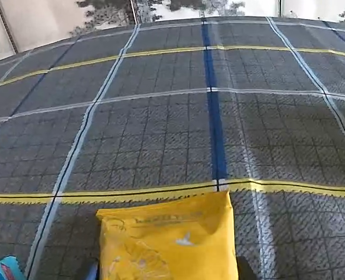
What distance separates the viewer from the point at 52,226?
0.496 ft

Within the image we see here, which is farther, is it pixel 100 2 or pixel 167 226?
pixel 100 2

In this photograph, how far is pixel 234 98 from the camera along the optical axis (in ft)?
0.75

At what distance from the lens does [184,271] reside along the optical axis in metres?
0.09

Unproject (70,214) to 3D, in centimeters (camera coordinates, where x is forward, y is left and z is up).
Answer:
(15.7, 6.2, -4.3)

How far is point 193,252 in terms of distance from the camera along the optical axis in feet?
0.32

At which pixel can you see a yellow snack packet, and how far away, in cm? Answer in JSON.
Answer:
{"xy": [169, 238], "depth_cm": 10.4}

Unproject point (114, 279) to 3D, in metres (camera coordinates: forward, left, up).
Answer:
(0.092, 0.022, -0.051)

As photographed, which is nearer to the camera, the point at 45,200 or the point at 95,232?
the point at 95,232

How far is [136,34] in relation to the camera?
0.40 metres

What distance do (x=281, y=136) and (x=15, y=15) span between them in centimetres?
103.9

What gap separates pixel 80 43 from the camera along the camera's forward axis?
0.42m

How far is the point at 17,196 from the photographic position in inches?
6.90

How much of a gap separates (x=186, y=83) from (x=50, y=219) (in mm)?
167

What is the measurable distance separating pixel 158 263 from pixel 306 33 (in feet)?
1.26

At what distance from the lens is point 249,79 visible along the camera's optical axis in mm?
253

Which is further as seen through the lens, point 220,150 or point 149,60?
point 149,60

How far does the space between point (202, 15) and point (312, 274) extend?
0.90 meters
